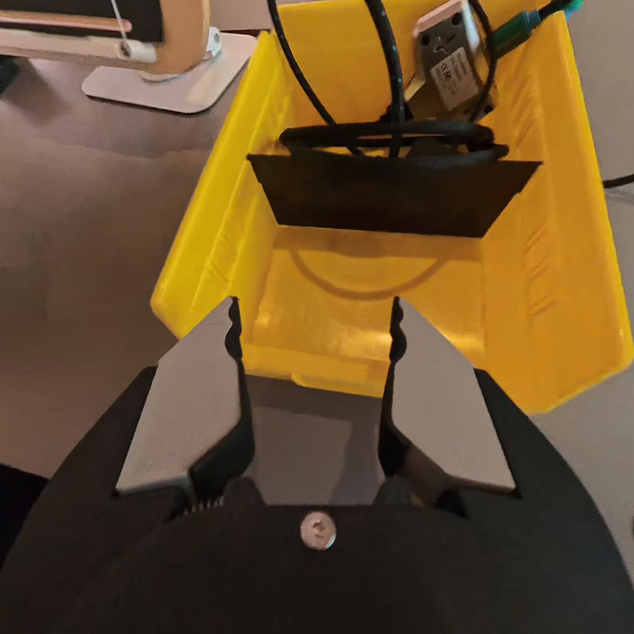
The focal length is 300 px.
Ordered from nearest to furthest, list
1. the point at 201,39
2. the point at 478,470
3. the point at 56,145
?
the point at 478,470 < the point at 201,39 < the point at 56,145

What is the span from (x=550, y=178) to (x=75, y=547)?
255 millimetres

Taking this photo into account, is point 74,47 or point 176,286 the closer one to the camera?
point 176,286

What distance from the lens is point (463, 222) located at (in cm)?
24.4

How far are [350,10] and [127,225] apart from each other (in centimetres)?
28.3

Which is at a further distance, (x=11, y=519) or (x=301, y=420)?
(x=11, y=519)

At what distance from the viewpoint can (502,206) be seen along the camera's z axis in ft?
0.732

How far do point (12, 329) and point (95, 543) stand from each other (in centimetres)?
34.6

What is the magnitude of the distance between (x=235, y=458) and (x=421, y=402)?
49 millimetres

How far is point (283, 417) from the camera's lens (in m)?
0.221

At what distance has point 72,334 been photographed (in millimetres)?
274

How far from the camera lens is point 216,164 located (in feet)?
0.625

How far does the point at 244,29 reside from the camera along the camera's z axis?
0.453m

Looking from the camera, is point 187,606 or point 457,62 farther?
point 457,62

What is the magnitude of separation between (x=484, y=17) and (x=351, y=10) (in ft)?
0.329

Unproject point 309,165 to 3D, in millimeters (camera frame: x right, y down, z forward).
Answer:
(-6, -106, 213)

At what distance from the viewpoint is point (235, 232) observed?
0.215 m

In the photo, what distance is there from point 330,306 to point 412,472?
18.8cm

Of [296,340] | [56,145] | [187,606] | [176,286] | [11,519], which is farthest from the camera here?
[56,145]

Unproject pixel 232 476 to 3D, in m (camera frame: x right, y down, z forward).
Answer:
(-0.021, 0.039, 0.071)

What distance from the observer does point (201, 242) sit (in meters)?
0.181

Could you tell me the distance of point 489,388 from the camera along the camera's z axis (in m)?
0.083

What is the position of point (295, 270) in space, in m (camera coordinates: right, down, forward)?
(-0.020, -0.041, 0.269)
